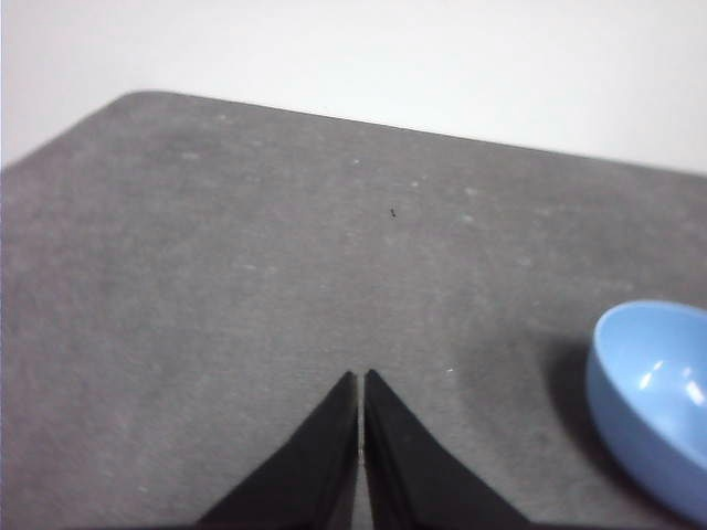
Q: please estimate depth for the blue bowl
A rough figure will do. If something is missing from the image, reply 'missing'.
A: Its depth is about 297 millimeters.
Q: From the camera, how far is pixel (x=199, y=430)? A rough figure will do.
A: That's 243 millimeters.
